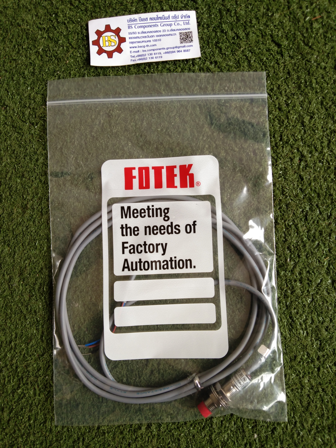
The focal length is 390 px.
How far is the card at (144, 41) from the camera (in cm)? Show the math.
Opposite edges: (89, 43), (197, 32)
Physical size ≈ 8.5 cm
Size in pixels = √((197 − 89)² + (43 − 32)²) = 109 px
Depth = focal length × physical size / size in pixels = 390 × 8.5 / 109 = 30.4 cm
